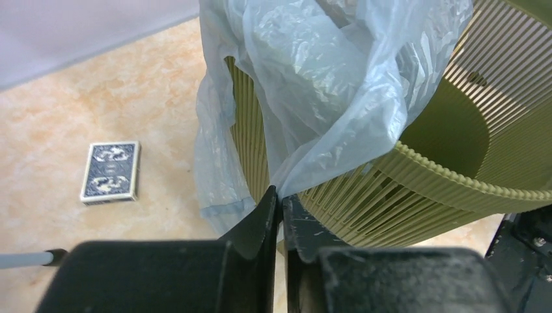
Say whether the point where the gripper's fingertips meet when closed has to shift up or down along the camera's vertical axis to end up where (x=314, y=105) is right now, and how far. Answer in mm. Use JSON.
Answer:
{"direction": "up", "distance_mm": 41}

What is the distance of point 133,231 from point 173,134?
0.523ft

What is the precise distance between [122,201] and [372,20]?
38.0 cm

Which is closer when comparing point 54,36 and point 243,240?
point 243,240

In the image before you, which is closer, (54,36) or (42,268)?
(42,268)

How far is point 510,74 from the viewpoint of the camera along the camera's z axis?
257 mm

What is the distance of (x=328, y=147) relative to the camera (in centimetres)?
11.0

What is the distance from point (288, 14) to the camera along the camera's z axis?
5.10 inches

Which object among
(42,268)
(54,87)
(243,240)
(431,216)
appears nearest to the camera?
(243,240)

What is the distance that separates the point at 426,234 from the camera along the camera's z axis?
0.573ft

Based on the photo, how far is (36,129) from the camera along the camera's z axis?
0.42 metres

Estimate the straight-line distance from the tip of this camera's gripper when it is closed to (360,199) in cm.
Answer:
4.4

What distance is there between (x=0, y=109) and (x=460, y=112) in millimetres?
635

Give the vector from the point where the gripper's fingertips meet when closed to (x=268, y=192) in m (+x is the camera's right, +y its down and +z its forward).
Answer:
(-0.006, -0.002, -0.018)

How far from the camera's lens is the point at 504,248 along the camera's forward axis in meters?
0.43

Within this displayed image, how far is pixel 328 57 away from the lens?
12.0 cm

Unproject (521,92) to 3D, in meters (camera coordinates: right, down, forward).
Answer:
(0.219, -0.058, 0.252)

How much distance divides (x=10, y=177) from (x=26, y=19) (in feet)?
0.83

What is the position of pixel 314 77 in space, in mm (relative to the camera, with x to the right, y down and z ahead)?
(14, -32, 115)

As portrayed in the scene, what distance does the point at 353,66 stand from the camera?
11.7 centimetres

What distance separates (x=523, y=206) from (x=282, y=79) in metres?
0.12

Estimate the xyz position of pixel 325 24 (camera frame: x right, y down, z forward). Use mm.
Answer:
(20, -60, 128)

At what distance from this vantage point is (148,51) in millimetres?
541

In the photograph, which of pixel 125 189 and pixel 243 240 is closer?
pixel 243 240

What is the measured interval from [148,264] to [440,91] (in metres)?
0.35

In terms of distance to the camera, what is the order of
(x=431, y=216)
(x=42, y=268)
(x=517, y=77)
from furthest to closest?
(x=42, y=268) → (x=517, y=77) → (x=431, y=216)

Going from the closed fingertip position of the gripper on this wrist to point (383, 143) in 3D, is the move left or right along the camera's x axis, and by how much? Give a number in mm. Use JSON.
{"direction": "right", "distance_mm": 37}
